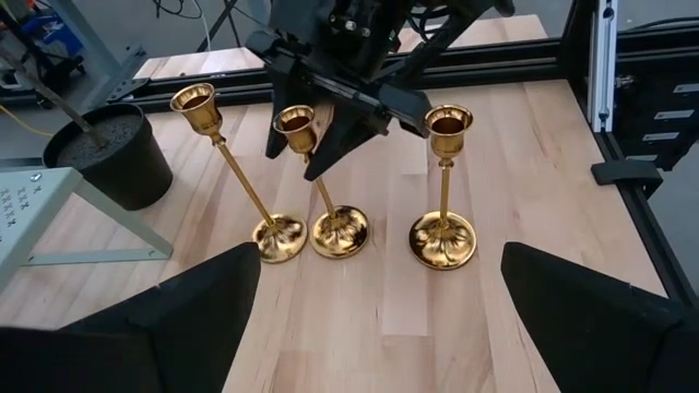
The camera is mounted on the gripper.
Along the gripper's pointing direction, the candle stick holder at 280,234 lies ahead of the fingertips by 25.8 centimetres.
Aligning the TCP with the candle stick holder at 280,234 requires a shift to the left.
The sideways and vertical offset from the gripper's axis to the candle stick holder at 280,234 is 9.1 centimetres left and 11.4 centimetres down.
